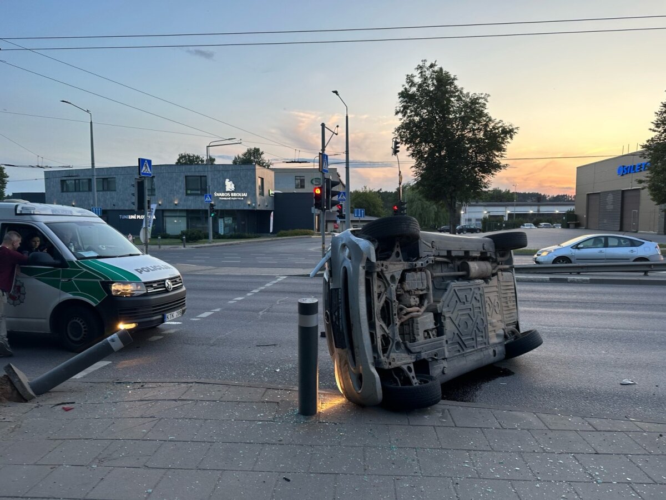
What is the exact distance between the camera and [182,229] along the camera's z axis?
5409cm

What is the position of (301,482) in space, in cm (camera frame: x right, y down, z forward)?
(-20, 147, 292)

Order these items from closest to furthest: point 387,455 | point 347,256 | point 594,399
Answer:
1. point 387,455
2. point 347,256
3. point 594,399

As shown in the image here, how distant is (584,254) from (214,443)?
17.8m

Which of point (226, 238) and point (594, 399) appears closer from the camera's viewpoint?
point (594, 399)

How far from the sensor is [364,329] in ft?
12.3

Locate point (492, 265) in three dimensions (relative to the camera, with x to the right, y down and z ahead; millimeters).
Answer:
(1816, 174, 5262)

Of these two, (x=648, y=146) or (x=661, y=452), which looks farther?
(x=648, y=146)

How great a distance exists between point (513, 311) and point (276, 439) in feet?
11.1

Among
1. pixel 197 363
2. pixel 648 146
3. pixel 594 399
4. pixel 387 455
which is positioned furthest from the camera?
pixel 648 146

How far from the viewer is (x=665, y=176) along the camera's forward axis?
23.6m

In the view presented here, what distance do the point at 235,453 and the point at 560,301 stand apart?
9.33m

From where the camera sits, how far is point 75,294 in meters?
6.21

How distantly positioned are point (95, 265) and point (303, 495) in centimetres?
482

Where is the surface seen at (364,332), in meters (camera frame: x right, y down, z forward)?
(0.25, 0.67, 3.74)

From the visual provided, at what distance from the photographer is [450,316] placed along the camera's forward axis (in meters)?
4.45

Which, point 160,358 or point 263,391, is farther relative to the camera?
point 160,358

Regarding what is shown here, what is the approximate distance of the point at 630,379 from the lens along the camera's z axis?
516cm

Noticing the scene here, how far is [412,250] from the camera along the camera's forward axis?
4.31 meters

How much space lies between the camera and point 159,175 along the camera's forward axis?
52625mm

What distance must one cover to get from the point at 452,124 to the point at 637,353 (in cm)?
1921

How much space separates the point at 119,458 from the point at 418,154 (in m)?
23.5

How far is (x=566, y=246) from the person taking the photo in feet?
59.0
